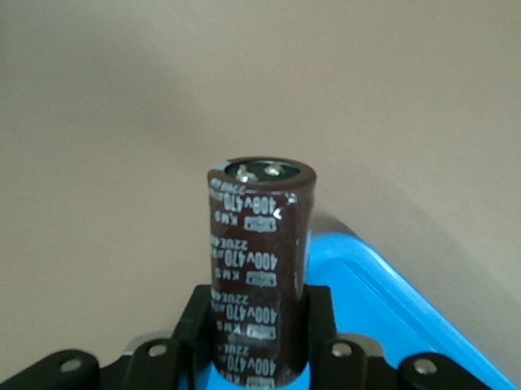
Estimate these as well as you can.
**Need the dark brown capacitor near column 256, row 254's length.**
I'd say 6.6cm.

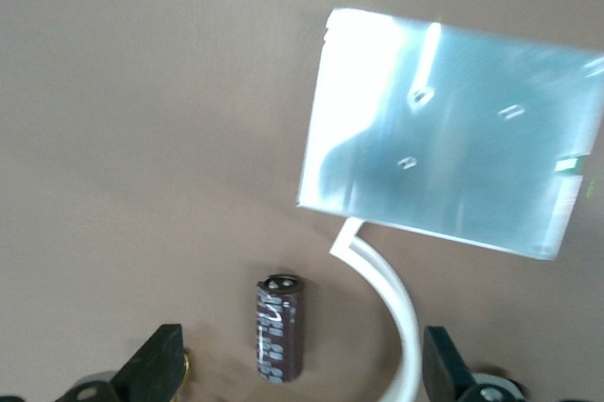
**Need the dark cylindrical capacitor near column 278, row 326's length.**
I'd say 6.7cm.

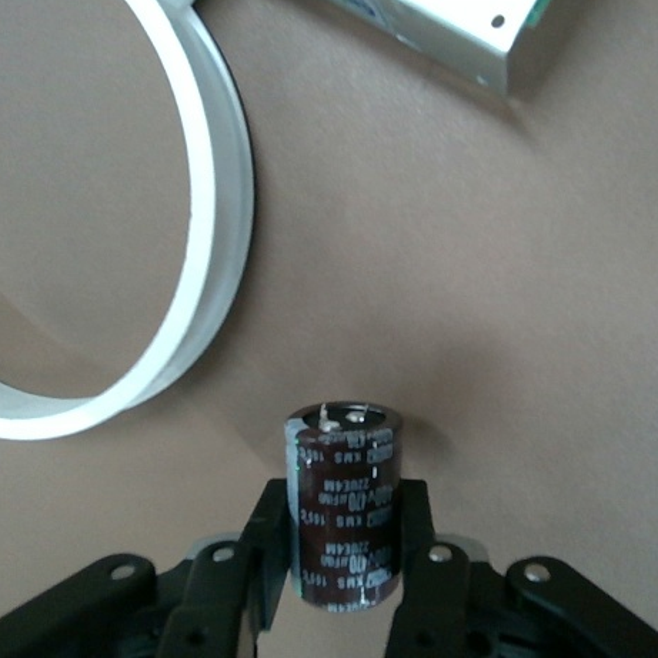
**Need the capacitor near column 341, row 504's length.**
I'd say 5.3cm.

